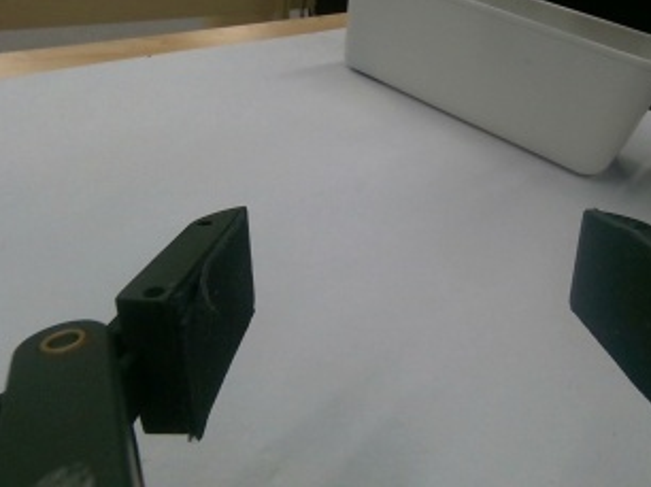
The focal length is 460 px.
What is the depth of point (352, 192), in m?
0.291
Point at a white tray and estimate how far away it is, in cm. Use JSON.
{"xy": [549, 75], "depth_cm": 33.6}
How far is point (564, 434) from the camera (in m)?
0.184
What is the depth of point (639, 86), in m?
0.310
